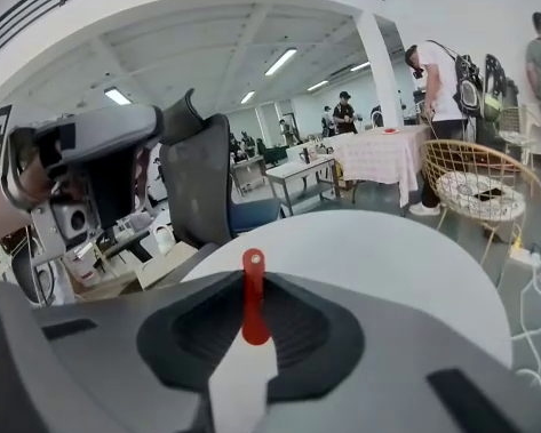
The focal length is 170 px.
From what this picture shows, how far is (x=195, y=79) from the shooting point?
9.067 ft

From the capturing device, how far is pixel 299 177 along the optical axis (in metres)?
1.603

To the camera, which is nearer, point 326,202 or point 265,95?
point 326,202

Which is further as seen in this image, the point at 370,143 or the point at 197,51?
the point at 197,51

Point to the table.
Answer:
(381,251)

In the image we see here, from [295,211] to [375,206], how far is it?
84.8cm

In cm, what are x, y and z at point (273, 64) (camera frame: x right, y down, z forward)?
(10.6, -302.6, 266.6)

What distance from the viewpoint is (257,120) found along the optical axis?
464.4 centimetres

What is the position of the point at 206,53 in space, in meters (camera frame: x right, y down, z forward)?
(-1.013, -2.575, 1.905)

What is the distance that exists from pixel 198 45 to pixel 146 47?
0.799m

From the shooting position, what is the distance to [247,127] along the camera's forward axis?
15.089 feet

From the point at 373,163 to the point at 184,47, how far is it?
2.975 metres

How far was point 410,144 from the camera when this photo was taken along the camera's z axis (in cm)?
88.8

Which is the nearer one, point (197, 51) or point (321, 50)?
point (197, 51)

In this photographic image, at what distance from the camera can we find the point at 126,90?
78.70 inches

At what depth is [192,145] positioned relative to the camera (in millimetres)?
607

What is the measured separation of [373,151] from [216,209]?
1178mm

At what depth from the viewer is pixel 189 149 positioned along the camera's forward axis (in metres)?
0.622
